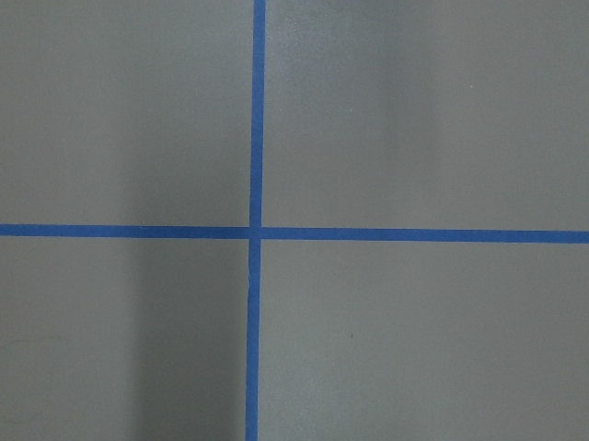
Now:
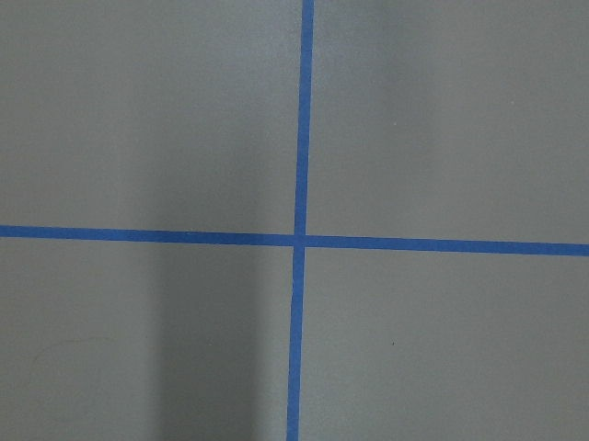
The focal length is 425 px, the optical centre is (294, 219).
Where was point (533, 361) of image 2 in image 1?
[495, 351]
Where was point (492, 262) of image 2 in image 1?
[453, 251]
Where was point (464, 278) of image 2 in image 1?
[424, 268]
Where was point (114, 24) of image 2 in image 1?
[59, 11]
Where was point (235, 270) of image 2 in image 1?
[189, 264]
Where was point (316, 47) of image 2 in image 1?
[268, 32]
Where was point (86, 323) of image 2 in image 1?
[38, 322]
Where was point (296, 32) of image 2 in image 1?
[248, 17]
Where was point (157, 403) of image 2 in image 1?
[114, 402]
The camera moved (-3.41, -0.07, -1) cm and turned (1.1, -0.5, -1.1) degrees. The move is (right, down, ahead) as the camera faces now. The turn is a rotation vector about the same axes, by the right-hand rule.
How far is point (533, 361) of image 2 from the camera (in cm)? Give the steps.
In image 1: (495, 351)
Lens distortion: small
With the camera's turn undone = (495, 351) rotated by (-1.1, 0.5, 1.1) degrees = (498, 364)
Disparity in x = 498 - 533 = -35 px
Pixels from centre = 498 - 294 = 204 px
Depth = (focal length · move right - pixels from centre · move ahead) / disparity = (425 · (-3.41) - 204 · (-1)) / (-35) = (-1449.25 - (-204)) / (-35) = -1245.25 / (-35) = 35.6 cm
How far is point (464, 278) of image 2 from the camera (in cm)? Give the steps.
In image 1: (424, 268)
Lens distortion: small
With the camera's turn undone = (424, 268) rotated by (-1.1, 0.5, 1.1) degrees = (427, 279)
Disparity in x = 427 - 464 = -37 px
Pixels from centre = 427 - 294 = 133 px
Depth = (focal length · move right - pixels from centre · move ahead) / disparity = (425 · (-3.41) - 133 · (-1)) / (-37) = (-1449.25 - (-133)) / (-37) = -1316.25 / (-37) = 35.6 cm
